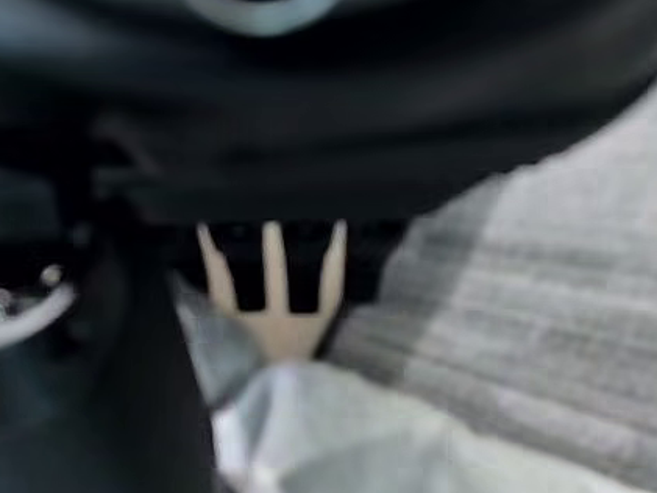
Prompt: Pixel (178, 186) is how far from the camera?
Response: 6.2 cm

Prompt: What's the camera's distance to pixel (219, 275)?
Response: 16.0 cm

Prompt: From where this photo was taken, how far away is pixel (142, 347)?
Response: 6.4 cm

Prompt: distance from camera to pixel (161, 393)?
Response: 6.9 cm

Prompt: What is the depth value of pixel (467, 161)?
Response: 6.4 cm

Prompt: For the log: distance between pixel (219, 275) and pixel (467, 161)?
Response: 11.3 cm

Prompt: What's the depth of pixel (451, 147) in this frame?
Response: 6.1 cm

